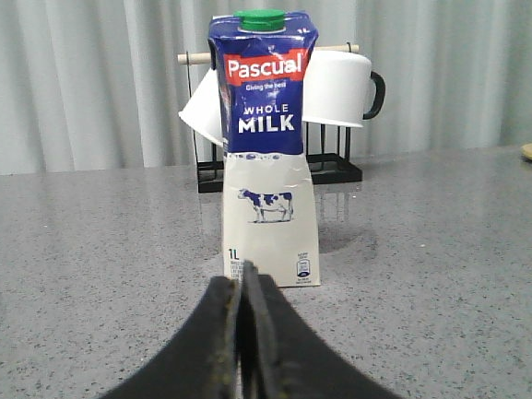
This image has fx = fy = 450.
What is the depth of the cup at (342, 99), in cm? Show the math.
Physical size ≈ 8.7 cm
Edge pixels: (340, 125), (348, 52)
Apparent size = √((348 - 340)² + (125 - 52)²) = 73 px
Depth = focal length · physical size / apparent size = 450 · 8.7 / 73 = 53.6 cm
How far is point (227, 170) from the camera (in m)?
0.316
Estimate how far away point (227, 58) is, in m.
0.296
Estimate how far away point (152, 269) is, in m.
0.394
